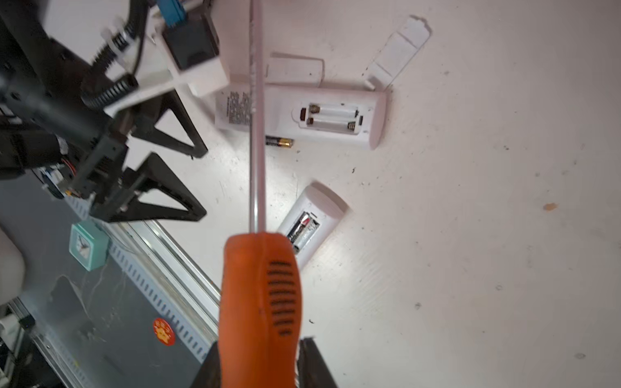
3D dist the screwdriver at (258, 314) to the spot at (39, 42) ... 0.204 metres
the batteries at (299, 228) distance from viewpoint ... 0.305 metres
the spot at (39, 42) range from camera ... 0.141 metres
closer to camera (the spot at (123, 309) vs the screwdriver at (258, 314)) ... The screwdriver at (258, 314)
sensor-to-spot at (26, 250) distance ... 0.513 metres
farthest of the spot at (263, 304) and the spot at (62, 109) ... The spot at (62, 109)
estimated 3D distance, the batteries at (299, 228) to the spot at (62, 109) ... 0.230 metres
